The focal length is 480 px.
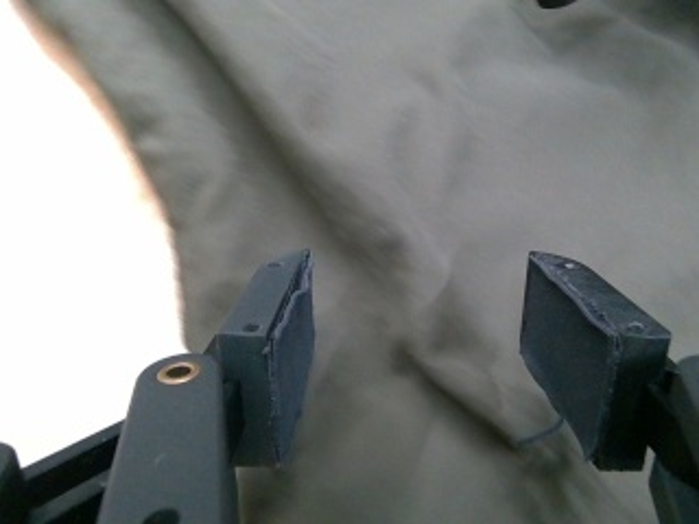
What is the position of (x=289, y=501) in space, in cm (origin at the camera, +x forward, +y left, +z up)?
(9.8, 1.2, -4.9)

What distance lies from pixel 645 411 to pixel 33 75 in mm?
186

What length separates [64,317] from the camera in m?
0.126

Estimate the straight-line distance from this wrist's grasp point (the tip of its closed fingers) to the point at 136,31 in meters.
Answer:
0.119

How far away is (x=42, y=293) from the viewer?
128mm

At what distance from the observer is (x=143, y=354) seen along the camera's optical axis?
115 mm

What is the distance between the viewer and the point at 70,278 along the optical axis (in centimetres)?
13.1

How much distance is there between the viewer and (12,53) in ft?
0.529

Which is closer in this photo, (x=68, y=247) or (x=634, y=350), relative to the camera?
(x=634, y=350)

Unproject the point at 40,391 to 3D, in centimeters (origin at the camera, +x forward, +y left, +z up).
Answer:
(11.8, 7.4, -3.1)

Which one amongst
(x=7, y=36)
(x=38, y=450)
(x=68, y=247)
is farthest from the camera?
(x=7, y=36)

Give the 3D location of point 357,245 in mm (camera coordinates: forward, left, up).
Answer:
(128, -2, 4)

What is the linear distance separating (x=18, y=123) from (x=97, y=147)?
0.036m

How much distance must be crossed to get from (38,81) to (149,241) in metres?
0.076

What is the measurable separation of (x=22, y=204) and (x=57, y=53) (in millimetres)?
56

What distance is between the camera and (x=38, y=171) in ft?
0.470

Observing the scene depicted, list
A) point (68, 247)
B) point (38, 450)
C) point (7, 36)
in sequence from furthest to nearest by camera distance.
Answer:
1. point (7, 36)
2. point (68, 247)
3. point (38, 450)

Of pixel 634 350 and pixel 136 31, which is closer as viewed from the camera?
pixel 634 350

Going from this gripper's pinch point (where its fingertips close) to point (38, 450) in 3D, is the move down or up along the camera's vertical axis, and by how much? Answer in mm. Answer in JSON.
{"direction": "down", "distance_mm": 36}

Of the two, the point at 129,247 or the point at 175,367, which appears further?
the point at 129,247

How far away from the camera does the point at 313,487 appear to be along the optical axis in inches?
3.88

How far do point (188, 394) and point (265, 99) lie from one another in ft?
0.312

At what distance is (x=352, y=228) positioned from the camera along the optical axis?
0.129 m

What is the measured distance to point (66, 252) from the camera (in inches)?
5.27

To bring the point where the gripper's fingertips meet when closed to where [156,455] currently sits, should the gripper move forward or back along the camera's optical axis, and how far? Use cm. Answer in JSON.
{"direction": "back", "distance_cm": 5.8}

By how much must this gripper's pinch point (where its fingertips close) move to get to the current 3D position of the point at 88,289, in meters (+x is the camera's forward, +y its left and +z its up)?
(0.017, 0.086, 0.000)

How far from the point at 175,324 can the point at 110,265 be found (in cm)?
3.6
